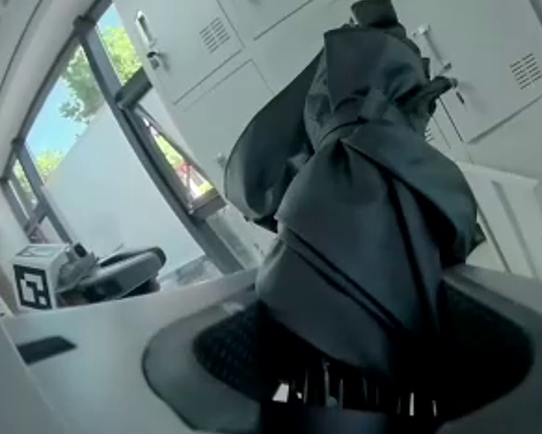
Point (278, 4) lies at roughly 520 millimetres from the camera.
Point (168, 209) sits 2057 millimetres from the camera.
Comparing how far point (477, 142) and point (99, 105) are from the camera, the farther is point (99, 105).
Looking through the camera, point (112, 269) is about 354 millimetres away.
